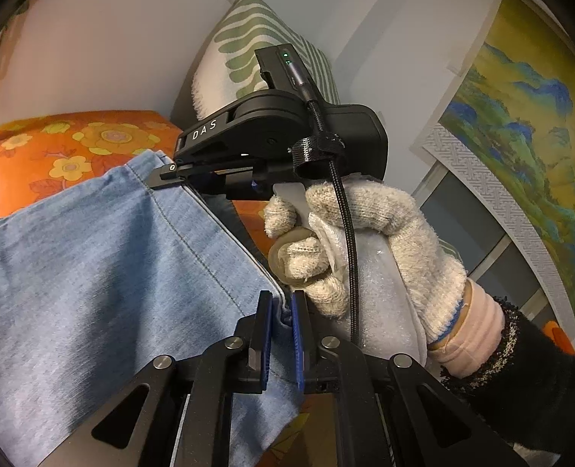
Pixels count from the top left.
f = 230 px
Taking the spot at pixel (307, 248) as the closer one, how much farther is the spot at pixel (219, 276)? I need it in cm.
About 2.6 centimetres
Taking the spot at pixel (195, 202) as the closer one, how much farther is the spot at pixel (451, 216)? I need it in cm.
About 80.3 centimetres
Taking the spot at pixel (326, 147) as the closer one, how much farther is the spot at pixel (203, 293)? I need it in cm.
About 4.0 centimetres
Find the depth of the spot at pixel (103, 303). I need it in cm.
About 10.7 centimetres
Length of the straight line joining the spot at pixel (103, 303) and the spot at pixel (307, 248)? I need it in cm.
About 13.0 centimetres
